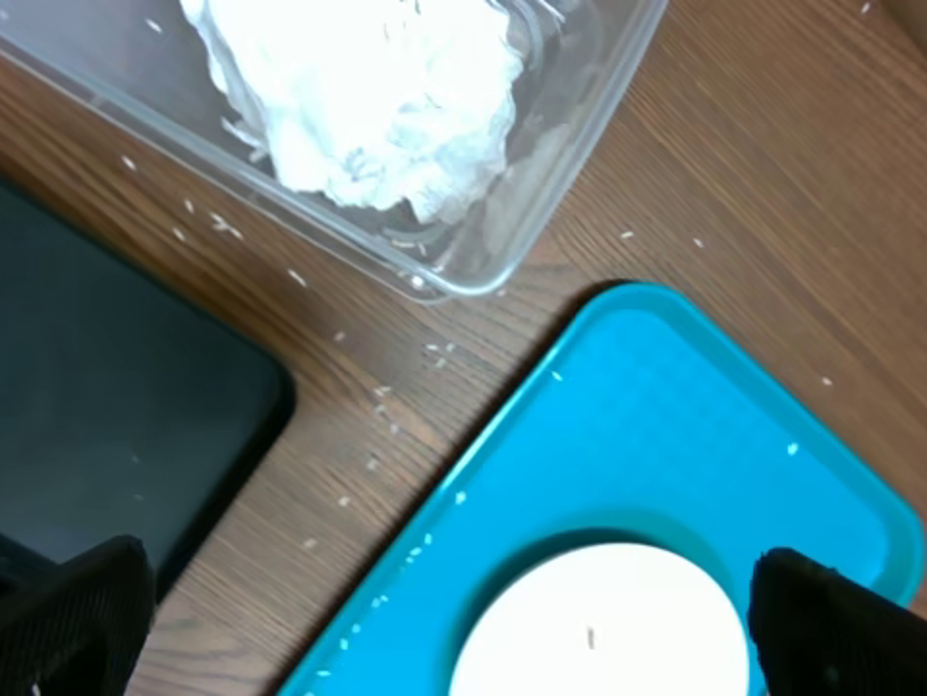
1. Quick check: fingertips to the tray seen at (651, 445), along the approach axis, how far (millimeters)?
Around 245 millimeters
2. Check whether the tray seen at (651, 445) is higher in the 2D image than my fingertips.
Yes
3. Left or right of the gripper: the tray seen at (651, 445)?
Right
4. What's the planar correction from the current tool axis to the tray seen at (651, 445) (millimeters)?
Right 120 millimeters and down 147 millimeters
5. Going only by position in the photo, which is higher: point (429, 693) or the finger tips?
The finger tips
